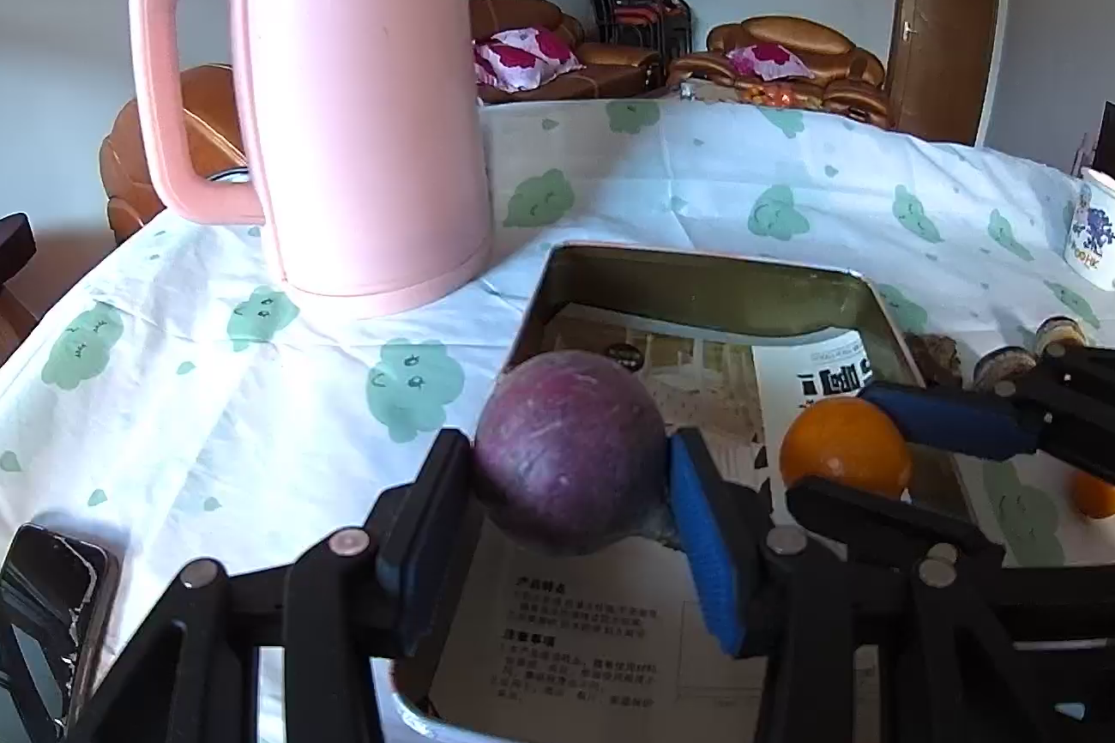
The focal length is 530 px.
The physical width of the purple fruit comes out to 4.1 centimetres.
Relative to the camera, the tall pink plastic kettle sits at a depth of 23.8 centimetres.
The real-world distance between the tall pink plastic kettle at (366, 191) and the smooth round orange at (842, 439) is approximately 22.6 centimetres.
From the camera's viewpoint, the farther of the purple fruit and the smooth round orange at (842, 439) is the smooth round orange.
